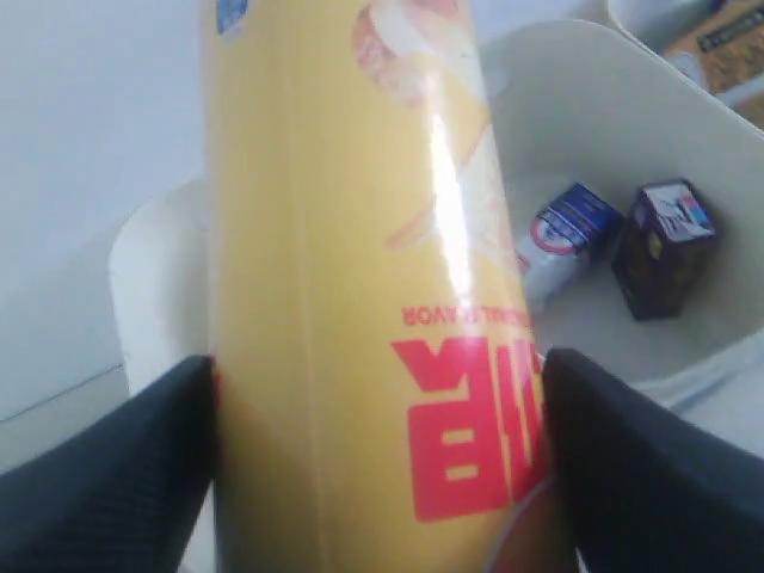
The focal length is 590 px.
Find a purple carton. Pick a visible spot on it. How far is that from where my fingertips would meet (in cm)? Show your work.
Where the fingertips would meet: at (387, 416), depth ≈ 12.0 cm
Purple carton: at (670, 235), depth ≈ 35.6 cm
Ahead = object depth − fingertip depth = 35.6 − 12.0 = 23.6 cm
Right of the fingertips ≈ 17.3 cm
Down from the fingertips ≈ -4.6 cm
Straight-line distance = √(ahead² + right² + down²) = √(23.6² + 17.3² + (-4.6)²) = 29.6 cm
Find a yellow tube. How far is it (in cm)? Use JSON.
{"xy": [383, 436], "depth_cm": 8.3}
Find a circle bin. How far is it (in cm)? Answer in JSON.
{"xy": [571, 122], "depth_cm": 44.4}
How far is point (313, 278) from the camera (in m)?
0.09
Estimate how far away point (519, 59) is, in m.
0.42
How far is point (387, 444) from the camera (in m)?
0.08
